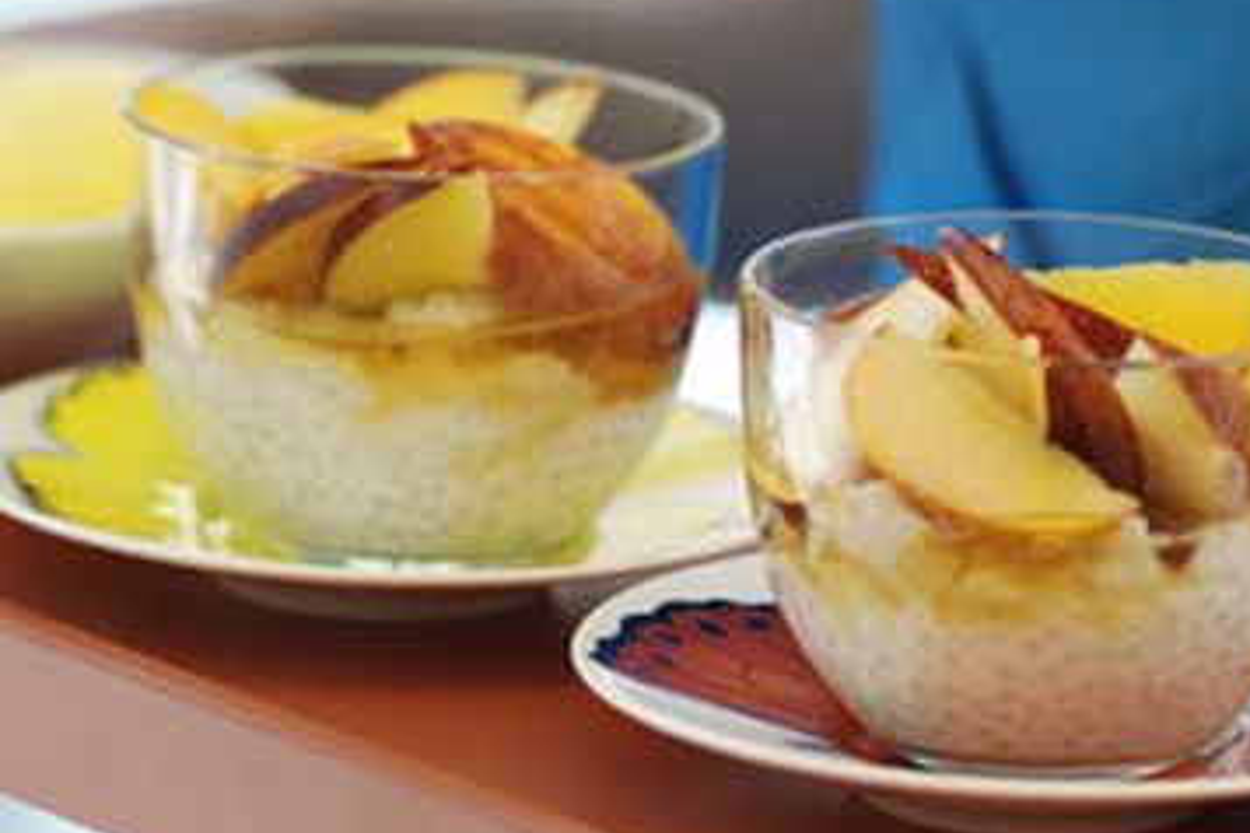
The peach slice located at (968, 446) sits 861 mm from the camera.
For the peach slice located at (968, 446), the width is 21 mm.
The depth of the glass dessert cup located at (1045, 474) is 861 mm.
